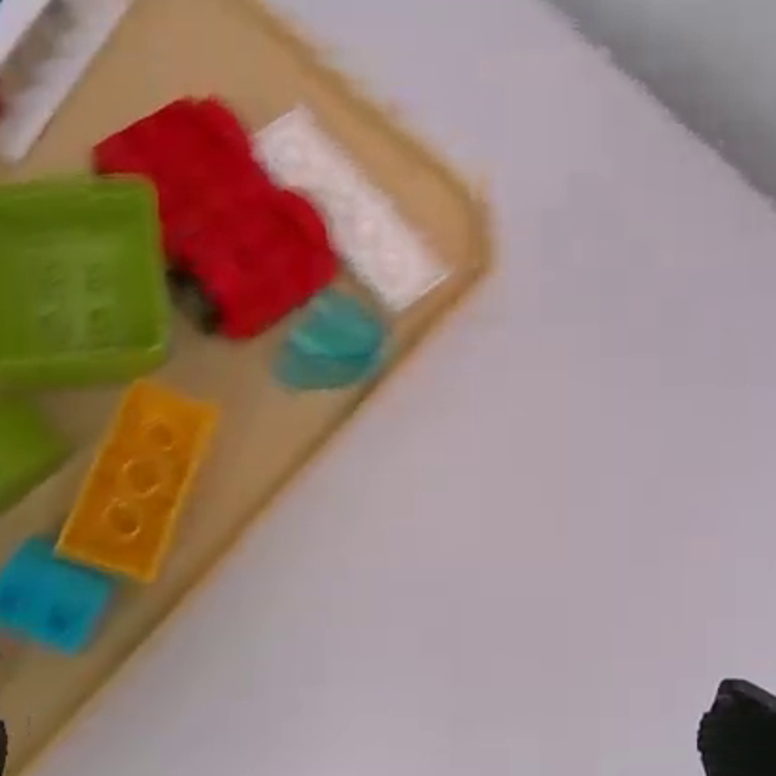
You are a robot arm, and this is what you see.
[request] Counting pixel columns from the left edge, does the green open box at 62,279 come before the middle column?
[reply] Yes
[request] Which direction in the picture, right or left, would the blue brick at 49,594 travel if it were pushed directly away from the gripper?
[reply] Left
